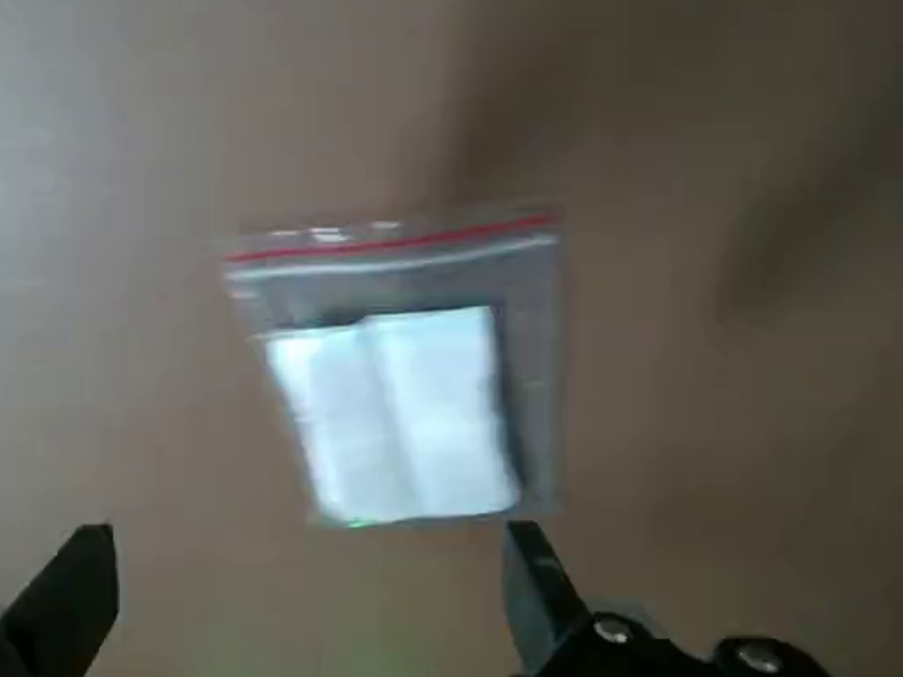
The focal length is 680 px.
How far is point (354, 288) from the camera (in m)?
0.20
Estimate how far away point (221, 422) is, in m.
0.24
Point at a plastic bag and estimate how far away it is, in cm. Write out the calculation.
Position in the image: (406, 335)
Edge pixels: (271, 376), (558, 359)
Size in pixels = √((558 − 271)² + (376 − 359)²) = 288 px
Real size ≈ 9.1 cm
Distance from the camera = focal length × real size ÷ size in pixels = 680 × 9.1 ÷ 288 = 21.5 cm
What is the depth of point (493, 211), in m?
0.18
